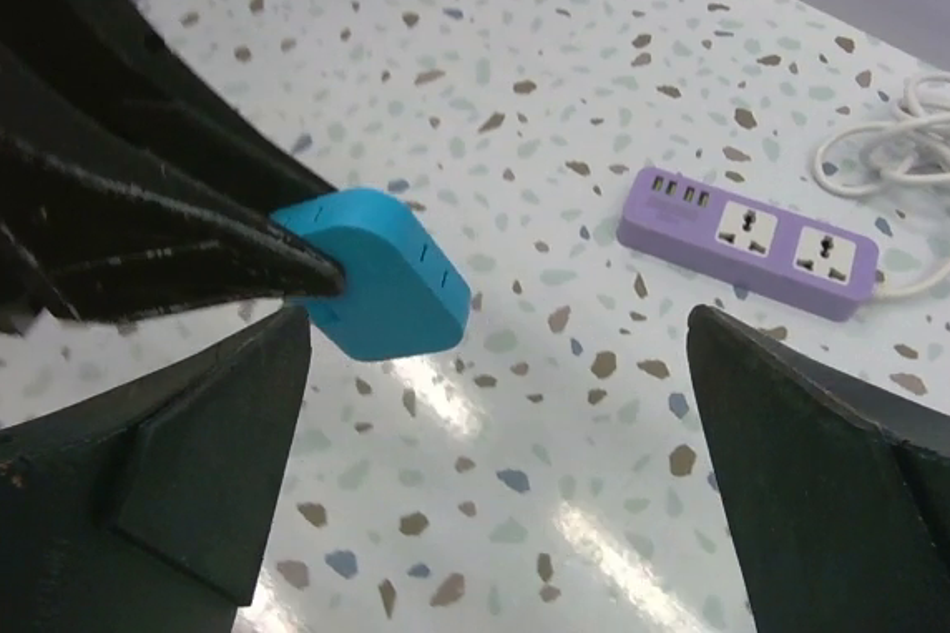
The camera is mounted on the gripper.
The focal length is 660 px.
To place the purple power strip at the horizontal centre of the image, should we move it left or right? left
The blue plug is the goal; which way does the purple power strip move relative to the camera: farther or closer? closer
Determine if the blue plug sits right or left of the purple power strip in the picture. left
